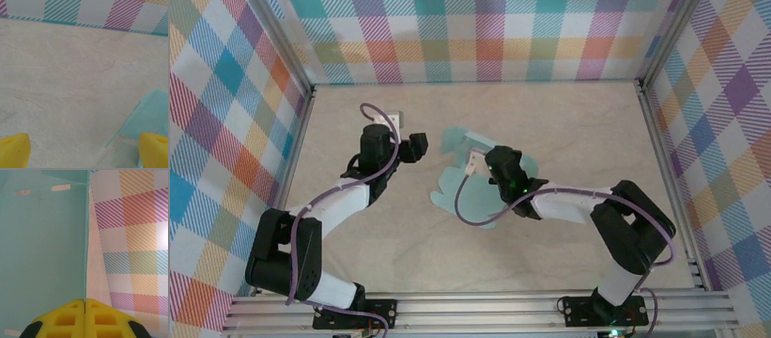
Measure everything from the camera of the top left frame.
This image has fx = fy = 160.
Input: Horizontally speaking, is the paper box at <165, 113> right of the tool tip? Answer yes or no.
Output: Yes
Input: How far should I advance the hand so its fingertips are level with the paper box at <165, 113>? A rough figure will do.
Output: Approximately 10 centimetres
